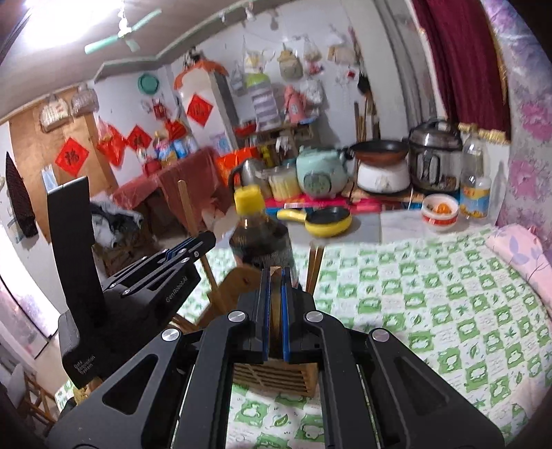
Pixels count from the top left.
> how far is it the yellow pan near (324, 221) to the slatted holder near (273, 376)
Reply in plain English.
approx 49.4 cm
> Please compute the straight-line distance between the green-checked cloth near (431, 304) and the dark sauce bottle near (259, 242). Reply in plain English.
Close to 33.4 cm.
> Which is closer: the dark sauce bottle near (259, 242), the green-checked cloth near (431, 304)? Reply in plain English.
The dark sauce bottle is nearer.
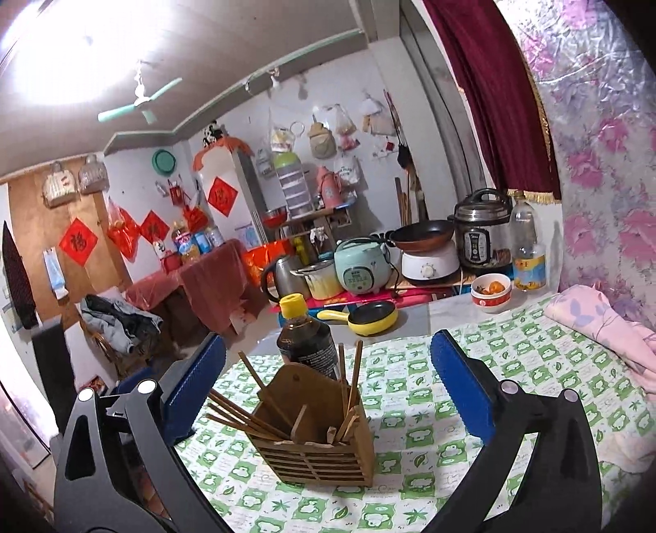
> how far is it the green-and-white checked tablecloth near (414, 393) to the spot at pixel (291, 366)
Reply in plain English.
approx 26.5 cm
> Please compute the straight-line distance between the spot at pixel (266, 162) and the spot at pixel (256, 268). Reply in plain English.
Close to 117.0 cm.
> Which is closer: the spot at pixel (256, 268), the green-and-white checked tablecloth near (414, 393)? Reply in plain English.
The green-and-white checked tablecloth near (414, 393) is nearer.
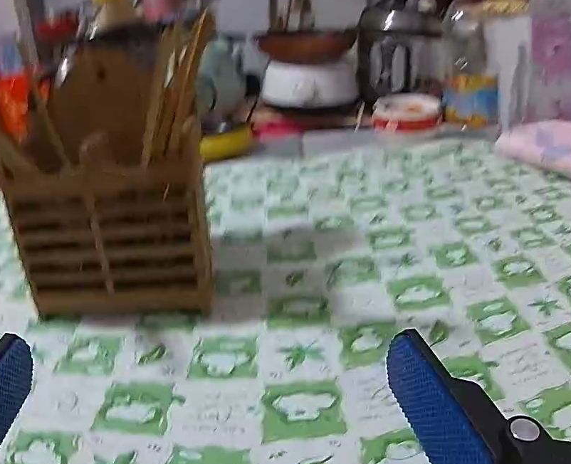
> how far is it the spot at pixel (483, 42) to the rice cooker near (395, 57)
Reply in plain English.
approx 23.4 cm
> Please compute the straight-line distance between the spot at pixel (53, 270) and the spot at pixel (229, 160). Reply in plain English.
Close to 48.0 cm.
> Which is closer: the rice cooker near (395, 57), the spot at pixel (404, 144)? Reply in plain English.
The spot at pixel (404, 144) is nearer.
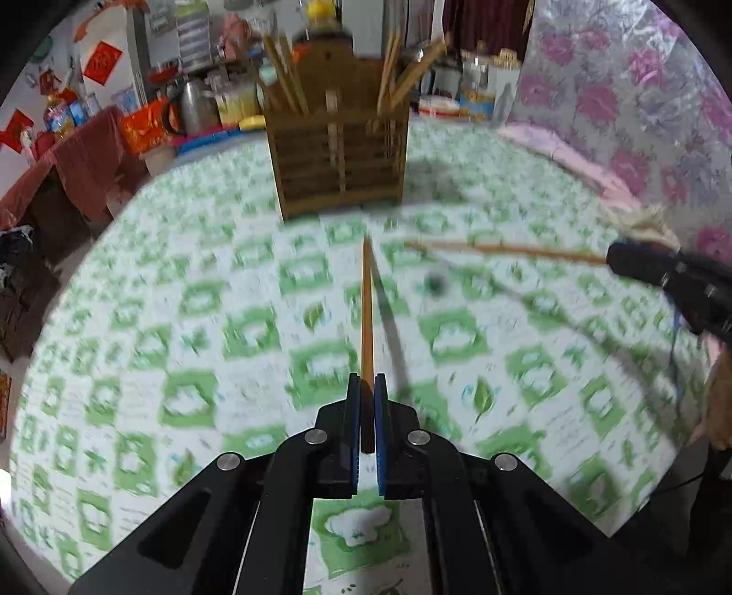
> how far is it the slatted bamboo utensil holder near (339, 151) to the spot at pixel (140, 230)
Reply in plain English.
approx 31.3 cm
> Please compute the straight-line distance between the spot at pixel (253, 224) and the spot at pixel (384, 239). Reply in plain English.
Close to 14.7 cm.
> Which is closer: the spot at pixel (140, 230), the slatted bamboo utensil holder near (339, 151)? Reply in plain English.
The slatted bamboo utensil holder near (339, 151) is nearer.
